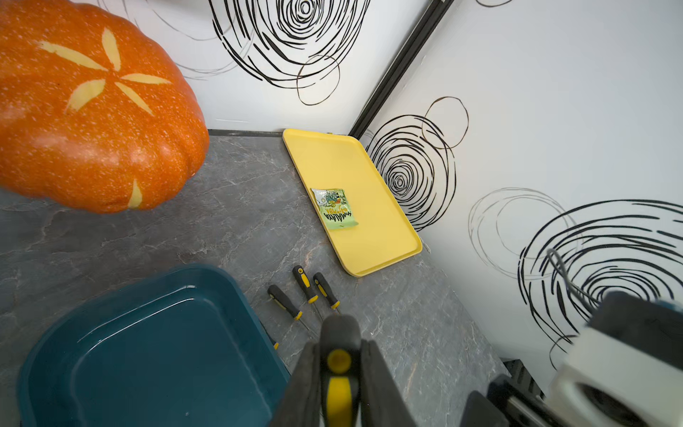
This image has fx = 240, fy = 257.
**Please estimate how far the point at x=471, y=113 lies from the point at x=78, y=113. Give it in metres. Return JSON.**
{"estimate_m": 0.670}

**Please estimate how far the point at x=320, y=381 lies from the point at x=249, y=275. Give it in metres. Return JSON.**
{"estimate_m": 0.326}

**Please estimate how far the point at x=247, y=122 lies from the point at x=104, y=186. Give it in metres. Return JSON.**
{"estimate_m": 0.349}

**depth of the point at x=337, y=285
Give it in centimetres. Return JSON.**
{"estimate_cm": 43.6}

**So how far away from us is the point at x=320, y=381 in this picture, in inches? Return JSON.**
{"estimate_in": 2.7}

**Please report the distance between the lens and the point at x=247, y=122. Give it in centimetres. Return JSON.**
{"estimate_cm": 54.7}

